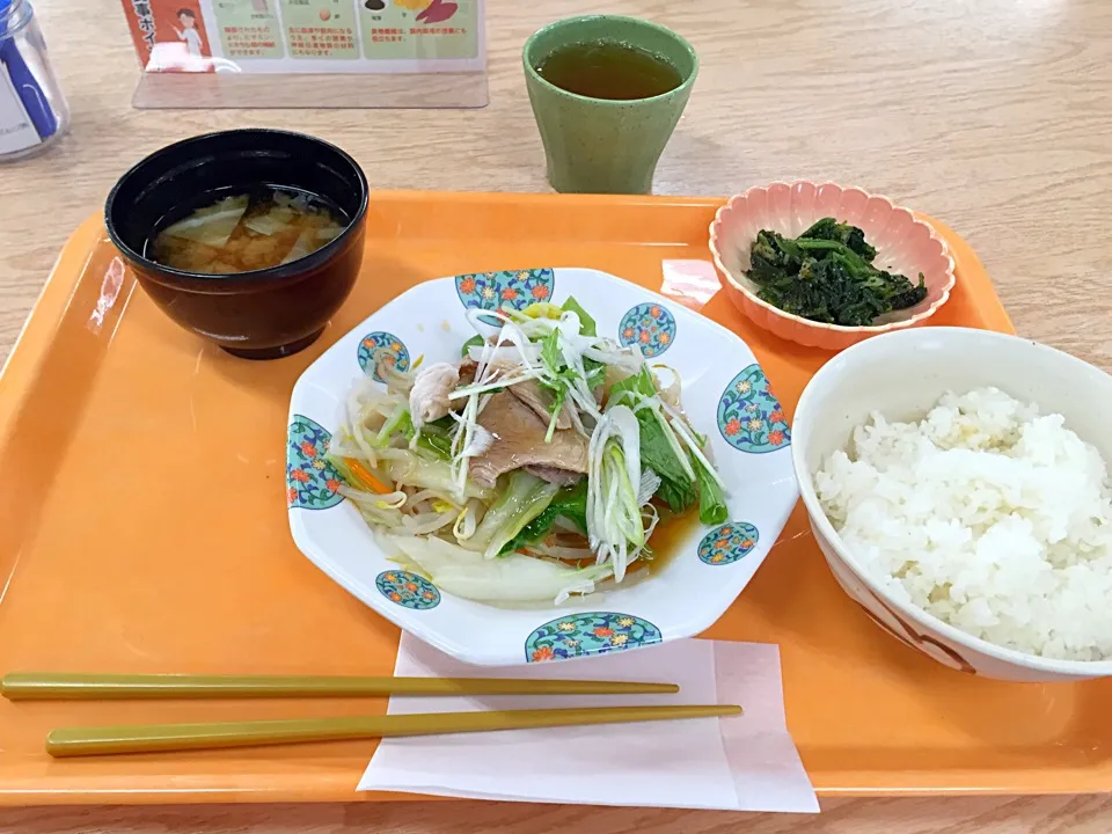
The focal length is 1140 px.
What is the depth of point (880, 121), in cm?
65.2
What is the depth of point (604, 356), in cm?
43.4
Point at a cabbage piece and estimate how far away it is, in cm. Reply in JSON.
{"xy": [495, 571], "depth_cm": 39.3}
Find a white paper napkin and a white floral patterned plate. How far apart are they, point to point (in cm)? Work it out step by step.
White paper napkin: at (616, 748), depth ≈ 35.8 cm
White floral patterned plate: at (609, 608), depth ≈ 37.8 cm
Offset in the image plane ≈ 4.1 cm
Depth offset = 37.8 - 35.8 = 2.0 cm
Distance = √(offset in the image plane² + depth offset²) = √(4.1² + 2.0²) = 4.6 cm
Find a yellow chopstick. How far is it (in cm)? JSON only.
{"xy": [342, 728], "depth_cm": 35.3}
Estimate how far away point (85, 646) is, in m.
0.381
